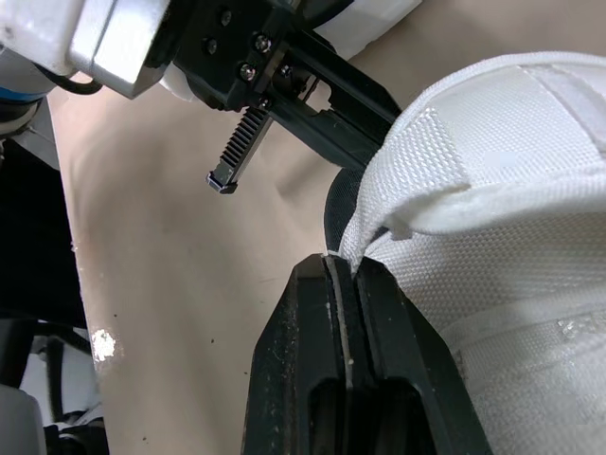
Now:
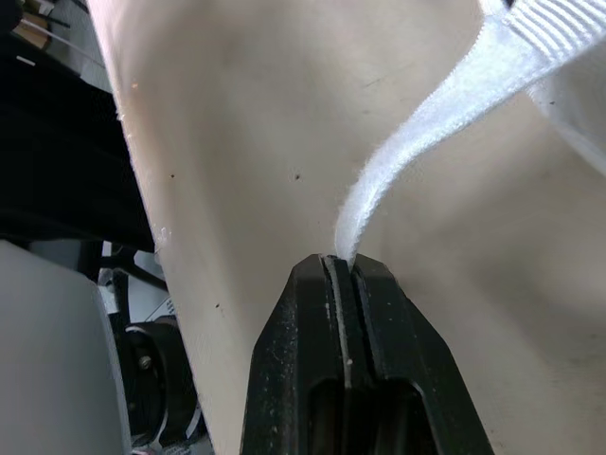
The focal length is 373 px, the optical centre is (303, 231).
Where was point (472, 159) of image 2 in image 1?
hidden
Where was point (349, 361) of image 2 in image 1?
on the gripper
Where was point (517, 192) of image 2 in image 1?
hidden
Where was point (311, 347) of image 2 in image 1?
on the gripper
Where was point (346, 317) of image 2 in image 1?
on the gripper
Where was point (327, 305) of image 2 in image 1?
on the gripper
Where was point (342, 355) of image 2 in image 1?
on the gripper
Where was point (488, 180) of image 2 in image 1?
hidden
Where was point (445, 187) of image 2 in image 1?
hidden
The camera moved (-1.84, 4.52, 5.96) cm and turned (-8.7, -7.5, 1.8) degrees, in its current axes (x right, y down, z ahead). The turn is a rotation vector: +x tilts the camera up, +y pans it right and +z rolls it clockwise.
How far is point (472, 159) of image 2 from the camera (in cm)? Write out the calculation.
Same point in image 1: hidden, so can't triangulate
Estimated depth ≈ 9.4 cm
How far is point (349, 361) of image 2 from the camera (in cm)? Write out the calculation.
Same point in image 1: it moves with the camera, so can't triangulate
Estimated depth ≈ 5.9 cm
